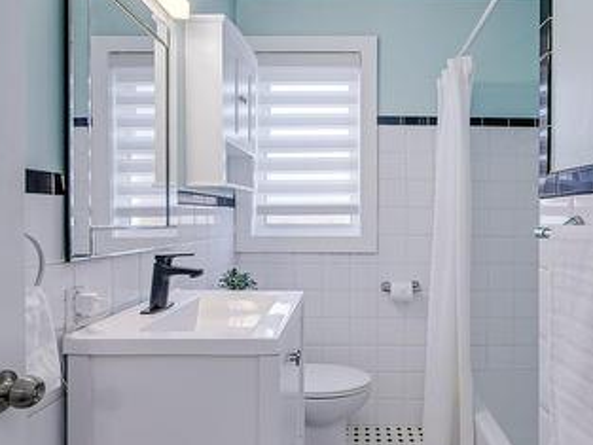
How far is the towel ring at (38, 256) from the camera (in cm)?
108.5
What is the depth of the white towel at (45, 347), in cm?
106.0
